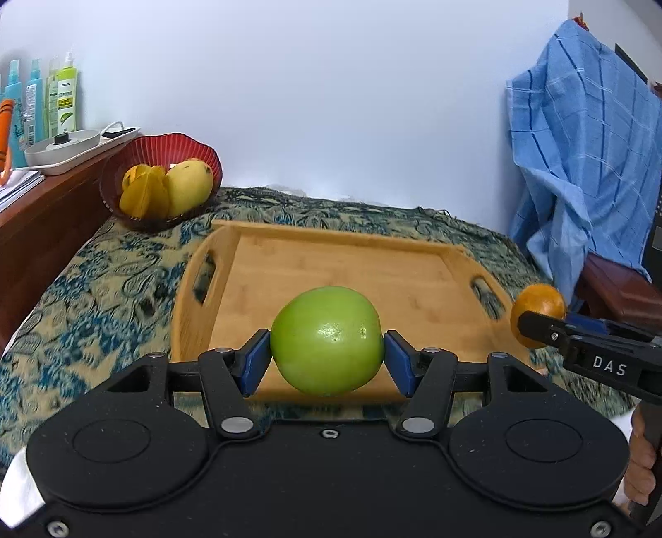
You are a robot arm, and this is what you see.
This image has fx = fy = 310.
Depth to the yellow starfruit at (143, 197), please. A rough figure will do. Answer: 37cm
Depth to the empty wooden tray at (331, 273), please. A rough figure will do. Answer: 38cm
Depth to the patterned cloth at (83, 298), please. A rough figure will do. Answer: 28cm
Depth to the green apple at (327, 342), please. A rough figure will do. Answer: 13cm
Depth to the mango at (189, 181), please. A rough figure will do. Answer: 42cm
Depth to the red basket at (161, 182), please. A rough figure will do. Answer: 38cm
